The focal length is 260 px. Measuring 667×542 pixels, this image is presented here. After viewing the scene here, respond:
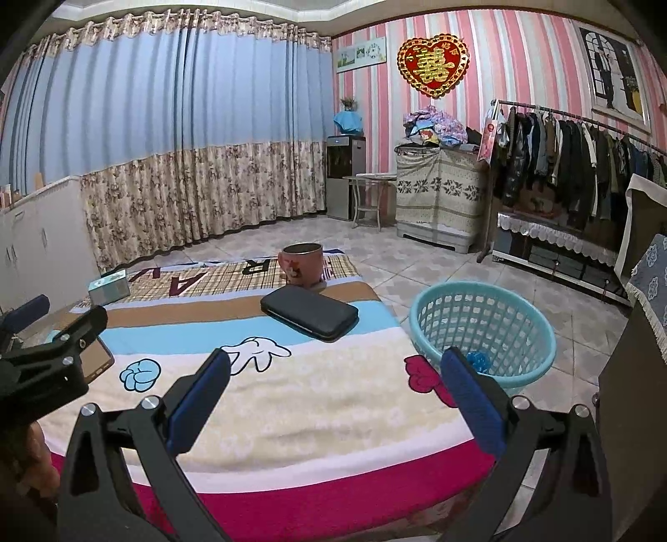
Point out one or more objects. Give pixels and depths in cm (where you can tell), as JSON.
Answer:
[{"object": "cloth-covered table", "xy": [292, 400], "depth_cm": 25.1}, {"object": "light blue plastic basket", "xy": [484, 329], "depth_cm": 45.0}, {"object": "clothes rack", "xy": [575, 167]}, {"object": "covered cabinet", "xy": [438, 196], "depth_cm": 199.0}]

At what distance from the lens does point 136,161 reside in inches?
63.73

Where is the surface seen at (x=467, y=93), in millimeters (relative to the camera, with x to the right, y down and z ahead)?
(1298, -1764, 1800)

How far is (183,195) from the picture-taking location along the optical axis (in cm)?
207.8

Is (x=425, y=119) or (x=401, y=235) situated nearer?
(x=425, y=119)

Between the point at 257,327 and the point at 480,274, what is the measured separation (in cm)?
171.8

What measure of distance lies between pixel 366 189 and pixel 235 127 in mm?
1622

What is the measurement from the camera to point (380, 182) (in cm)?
269.0

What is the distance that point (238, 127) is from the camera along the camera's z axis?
2250 mm

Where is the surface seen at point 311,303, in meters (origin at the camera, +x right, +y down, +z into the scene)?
(-0.037, 0.048, 0.410)

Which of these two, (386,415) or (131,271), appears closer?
(386,415)

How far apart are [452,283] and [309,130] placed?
9.873ft

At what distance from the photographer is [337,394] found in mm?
261

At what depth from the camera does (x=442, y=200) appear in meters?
1.98

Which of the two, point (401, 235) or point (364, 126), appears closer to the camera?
point (401, 235)

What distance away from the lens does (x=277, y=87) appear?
233.1 cm

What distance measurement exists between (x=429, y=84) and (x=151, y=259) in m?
3.31

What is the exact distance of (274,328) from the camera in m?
0.38
